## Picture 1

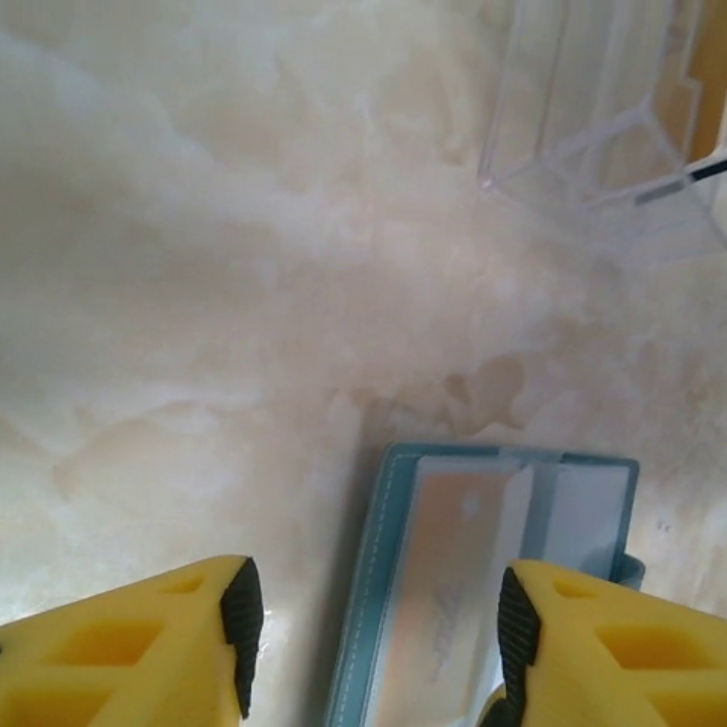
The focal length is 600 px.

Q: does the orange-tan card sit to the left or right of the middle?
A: right
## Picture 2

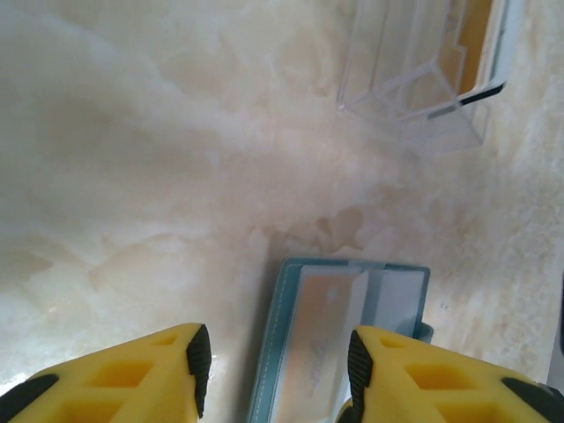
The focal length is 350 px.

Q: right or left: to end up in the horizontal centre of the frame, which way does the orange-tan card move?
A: left
